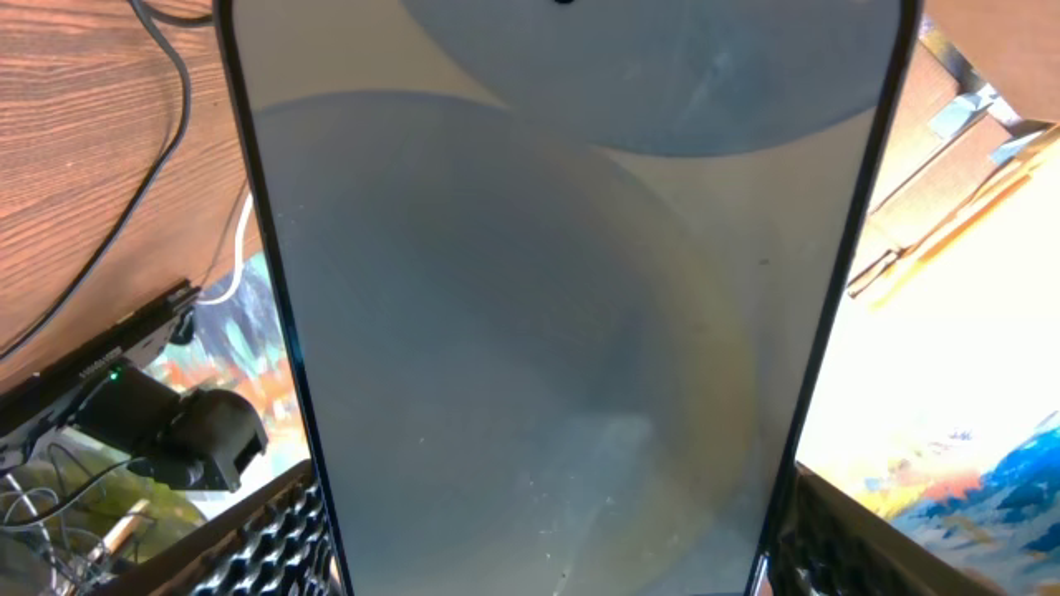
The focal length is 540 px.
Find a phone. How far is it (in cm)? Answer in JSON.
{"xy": [563, 331], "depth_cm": 7.9}
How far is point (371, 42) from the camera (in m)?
0.06
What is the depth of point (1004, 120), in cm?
77.0
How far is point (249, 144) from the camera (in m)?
0.07
